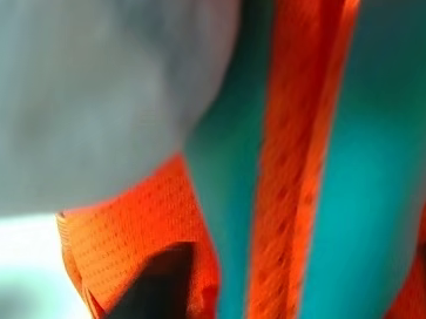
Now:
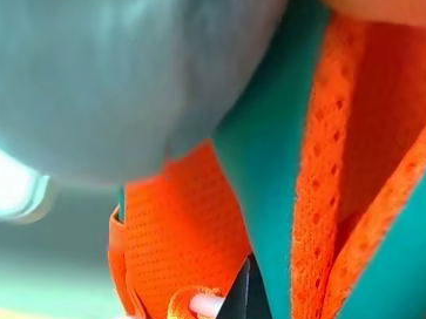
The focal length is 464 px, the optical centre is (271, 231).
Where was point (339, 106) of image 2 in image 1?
moved
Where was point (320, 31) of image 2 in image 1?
moved
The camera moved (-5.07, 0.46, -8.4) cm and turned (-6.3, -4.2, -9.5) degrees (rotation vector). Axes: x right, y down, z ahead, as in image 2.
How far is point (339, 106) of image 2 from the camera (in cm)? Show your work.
In image 1: it moved, so can't triangulate
Depth ≈ 7.2 cm
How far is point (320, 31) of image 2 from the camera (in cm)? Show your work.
In image 1: it moved, so can't triangulate
Depth ≈ 6.9 cm
